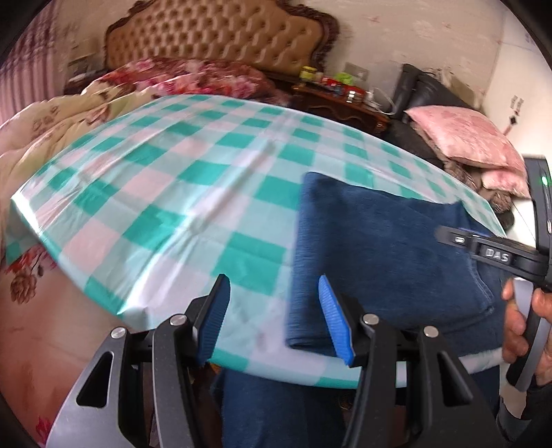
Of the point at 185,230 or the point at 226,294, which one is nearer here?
the point at 226,294

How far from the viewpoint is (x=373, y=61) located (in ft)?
3.406

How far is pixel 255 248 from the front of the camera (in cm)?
20.7

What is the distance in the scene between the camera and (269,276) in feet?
0.620

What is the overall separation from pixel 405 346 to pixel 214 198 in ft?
0.774

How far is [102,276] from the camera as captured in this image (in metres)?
0.150

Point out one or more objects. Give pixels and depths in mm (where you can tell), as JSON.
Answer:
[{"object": "dark nightstand", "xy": [341, 100], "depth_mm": 976}, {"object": "blue denim pants", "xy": [379, 248], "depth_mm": 213}, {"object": "green-and-white checked tablecloth", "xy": [172, 192], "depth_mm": 242}, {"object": "tufted headboard", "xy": [221, 34]}]

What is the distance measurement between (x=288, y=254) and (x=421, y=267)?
6.32 inches

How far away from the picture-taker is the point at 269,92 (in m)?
1.032

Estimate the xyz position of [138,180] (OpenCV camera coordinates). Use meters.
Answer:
(-0.187, -0.063, 0.243)

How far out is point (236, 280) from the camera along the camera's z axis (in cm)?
18.1

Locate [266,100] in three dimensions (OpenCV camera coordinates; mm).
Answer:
(-45, -678, 1002)

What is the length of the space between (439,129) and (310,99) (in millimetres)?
678

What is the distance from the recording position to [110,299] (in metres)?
0.141

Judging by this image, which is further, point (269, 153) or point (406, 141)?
point (406, 141)

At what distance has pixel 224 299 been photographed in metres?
0.104

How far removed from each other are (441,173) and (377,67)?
112.6 centimetres

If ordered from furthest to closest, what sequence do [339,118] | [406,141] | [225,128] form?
[339,118], [406,141], [225,128]
